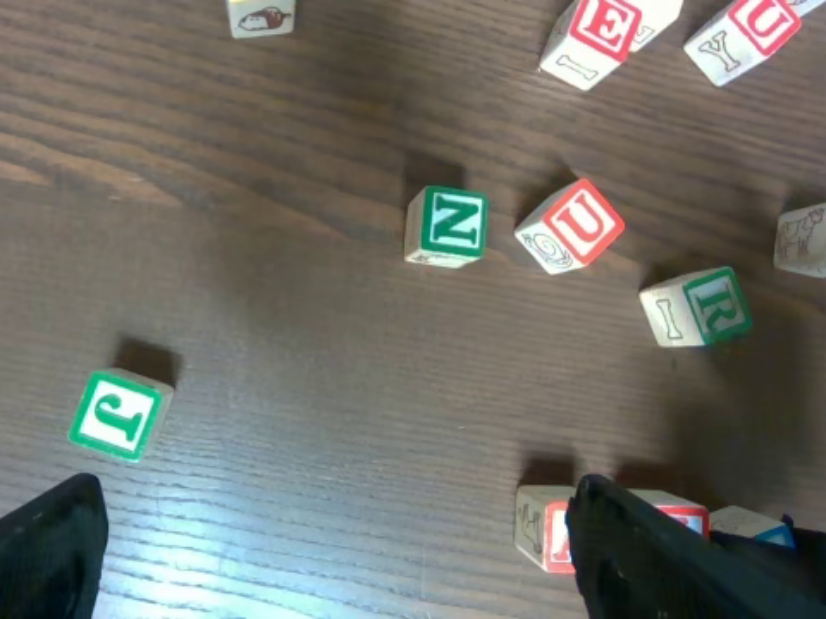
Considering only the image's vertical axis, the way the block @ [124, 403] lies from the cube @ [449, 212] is down.
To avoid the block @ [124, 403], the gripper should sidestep right.
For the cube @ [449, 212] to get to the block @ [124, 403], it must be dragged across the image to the left.
